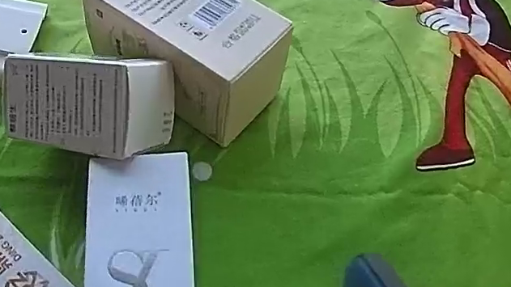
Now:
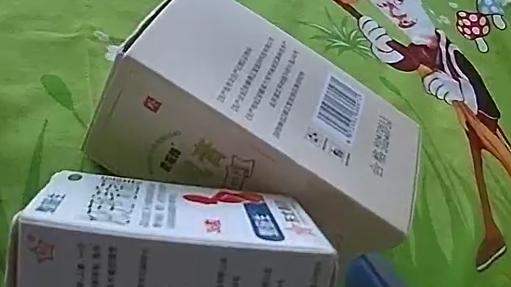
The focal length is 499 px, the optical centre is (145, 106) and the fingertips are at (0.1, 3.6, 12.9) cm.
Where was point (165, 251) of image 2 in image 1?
[54, 65]
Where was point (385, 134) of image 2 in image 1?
[248, 25]
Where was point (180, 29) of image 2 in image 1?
out of view
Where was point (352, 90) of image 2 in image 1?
out of view
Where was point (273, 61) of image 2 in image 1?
out of view
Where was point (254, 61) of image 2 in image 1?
out of view
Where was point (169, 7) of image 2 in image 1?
out of view
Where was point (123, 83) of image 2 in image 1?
[85, 3]
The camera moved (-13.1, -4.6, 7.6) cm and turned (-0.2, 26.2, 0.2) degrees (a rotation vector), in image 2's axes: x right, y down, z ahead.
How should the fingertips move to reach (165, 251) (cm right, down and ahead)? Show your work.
Same point in image 1: (54, 65)
Lens distortion: small
Without the rotation = (54, 65) rotated by (0.2, -26.2, -0.2) degrees = (-225, 55)
Shift in x = -225 - 165 = -390 px
Pixels from centre = -225 - 145 = -370 px
Depth = (focal length * move right - pixels from centre * move ahead) / shift = (499 * (-13.1) - (-370) * 7.6) / (-390) = (-6536.9 - (-2812)) / (-390) = -3724.9 / (-390) = 9.6 cm
Right of the camera = (x - centre x) * depth / focal length = (165 - 145) * 9.6 / 499 = 0.4 cm
Down from the camera = (y - centre y) * depth / focal length = (251 - 106) * 9.6 / 499 = 2.8 cm
Offset = (right, down, depth) - fingertips = (0.4, 2.8, 9.6) - (0.1, 3.6, 12.9) = (0.3, -0.8, -3.3) cm
Would the fingertips close on that exact spot? maybe
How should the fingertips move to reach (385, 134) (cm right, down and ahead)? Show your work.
Same point in image 1: (248, 25)
Lens distortion: significant, but it mostly cancels in the depth
Without the rotation = (248, 25) rotated by (0.2, -26.2, -0.2) degrees = (15, 22)
Shift in x = 15 - 385 = -370 px
Pixels from centre = 15 - 145 = -130 px
Depth = (focal length * move right - pixels from centre * move ahead) / shift = (499 * (-13.1) - (-130) * 7.6) / (-370) = (-6536.9 - (-988)) / (-370) = -5548.9 / (-370) = 15.0 cm
Right of the camera: about 7.9 cm
Down from the camera: about 0.9 cm
Offset = (right, down, depth) - fingertips = (7.9, 0.9, 15.0) - (0.1, 3.6, 12.9) = (7.8, -2.7, 2.1) cm
Would the fingertips close on that exact spot? no
